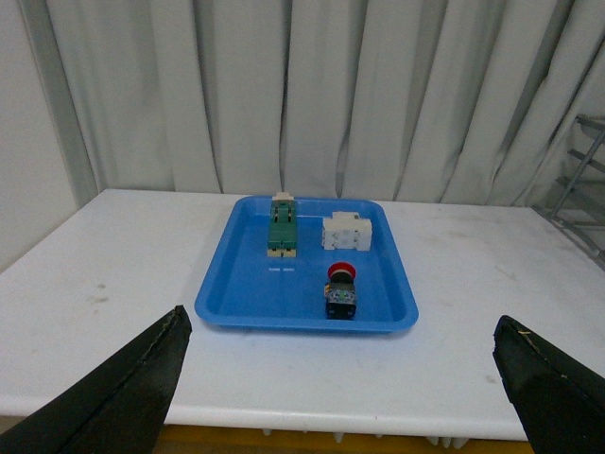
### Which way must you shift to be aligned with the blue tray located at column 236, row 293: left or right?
left

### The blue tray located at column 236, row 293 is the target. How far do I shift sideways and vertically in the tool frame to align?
left by 4 in, down by 10 in

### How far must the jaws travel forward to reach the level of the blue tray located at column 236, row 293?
13 in

